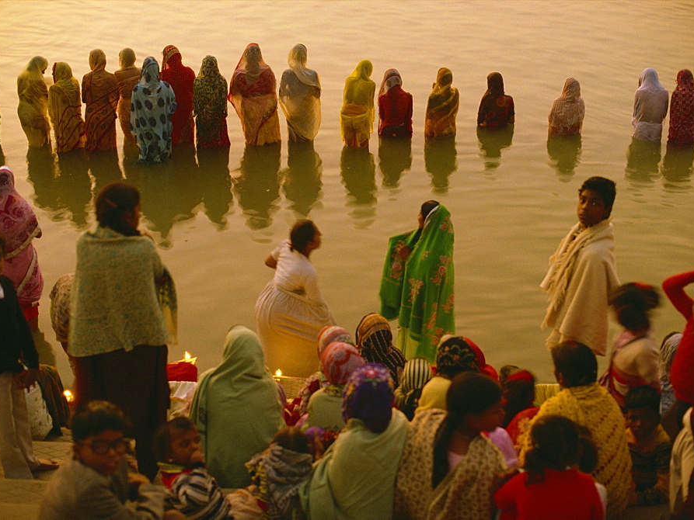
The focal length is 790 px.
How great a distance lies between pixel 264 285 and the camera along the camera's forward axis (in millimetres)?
7064

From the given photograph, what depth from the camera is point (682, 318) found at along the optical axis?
253 inches

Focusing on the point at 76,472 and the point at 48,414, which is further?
the point at 48,414

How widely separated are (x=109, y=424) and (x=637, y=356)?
257cm

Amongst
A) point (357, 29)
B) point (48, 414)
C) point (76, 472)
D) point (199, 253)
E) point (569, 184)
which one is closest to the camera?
point (76, 472)

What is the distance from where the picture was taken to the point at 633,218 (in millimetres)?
8349

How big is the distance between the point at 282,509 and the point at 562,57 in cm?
1351

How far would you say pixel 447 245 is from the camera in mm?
5057

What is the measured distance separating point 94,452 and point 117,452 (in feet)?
0.27

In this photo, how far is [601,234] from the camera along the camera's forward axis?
15.3 ft

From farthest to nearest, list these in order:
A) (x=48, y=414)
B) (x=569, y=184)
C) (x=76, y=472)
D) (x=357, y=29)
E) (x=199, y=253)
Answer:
(x=357, y=29) → (x=569, y=184) → (x=199, y=253) → (x=48, y=414) → (x=76, y=472)

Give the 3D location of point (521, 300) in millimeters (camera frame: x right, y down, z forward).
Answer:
(1481, 347, 6741)

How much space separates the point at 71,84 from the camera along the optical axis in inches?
378

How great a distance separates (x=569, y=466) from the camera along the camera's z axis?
2.97 metres

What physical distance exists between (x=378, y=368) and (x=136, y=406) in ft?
4.20

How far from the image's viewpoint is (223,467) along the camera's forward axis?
12.6 ft

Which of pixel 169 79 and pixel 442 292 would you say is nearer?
pixel 442 292

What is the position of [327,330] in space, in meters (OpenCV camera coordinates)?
(-0.11, 0.38, 4.30)

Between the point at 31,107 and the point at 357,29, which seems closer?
the point at 31,107

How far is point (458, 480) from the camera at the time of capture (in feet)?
10.0

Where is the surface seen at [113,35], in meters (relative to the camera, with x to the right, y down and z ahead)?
(-5.15, -4.95, 17.34)

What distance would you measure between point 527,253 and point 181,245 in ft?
11.0

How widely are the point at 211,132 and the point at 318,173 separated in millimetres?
1566
